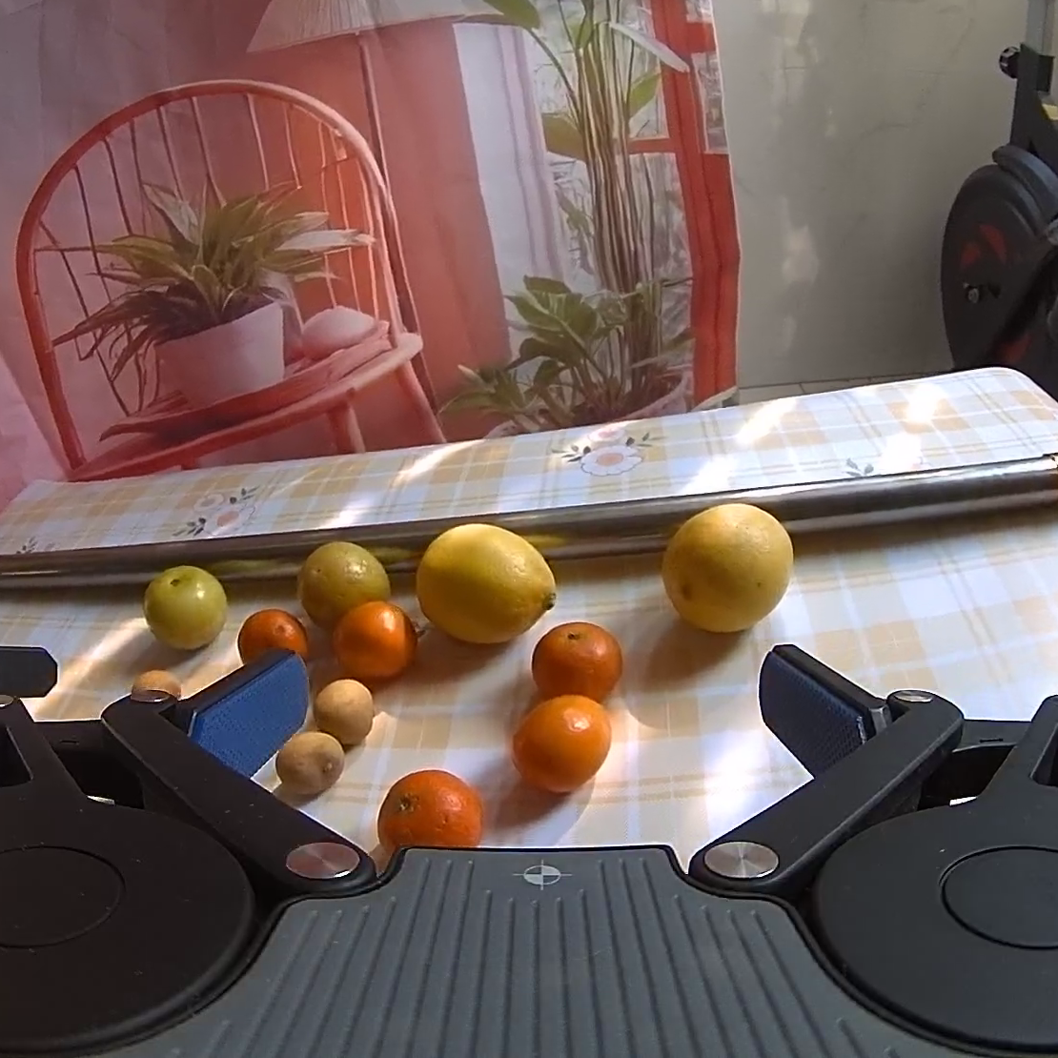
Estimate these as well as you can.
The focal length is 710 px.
The photo places the exercise bike at (1040, 290) at a depth of 33 inches.
The real-world width of the yellow-green fruit at (483, 586) is close to 2 inches.
The depth of the yellow-green fruit at (483, 586) is 12 inches.
The real-world distance between the yellow-green fruit at (483, 586) and the orange at (563, 737) is approximately 3 inches.
